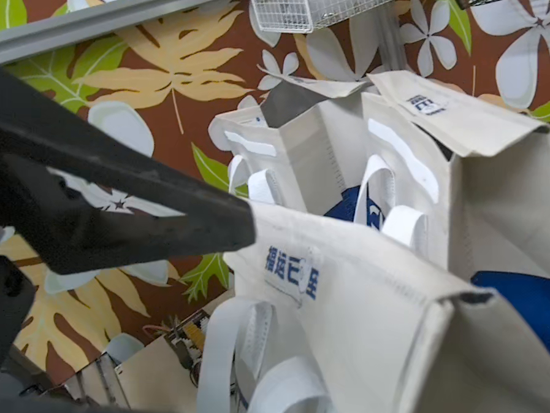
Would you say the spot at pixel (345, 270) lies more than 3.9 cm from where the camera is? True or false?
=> true
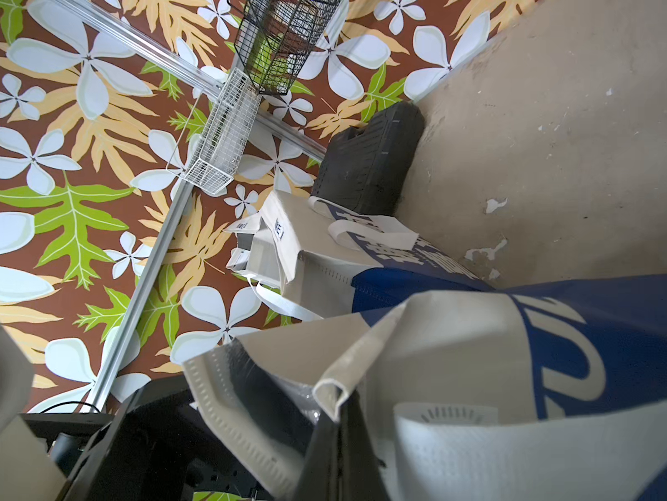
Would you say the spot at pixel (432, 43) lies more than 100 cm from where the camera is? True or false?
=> false
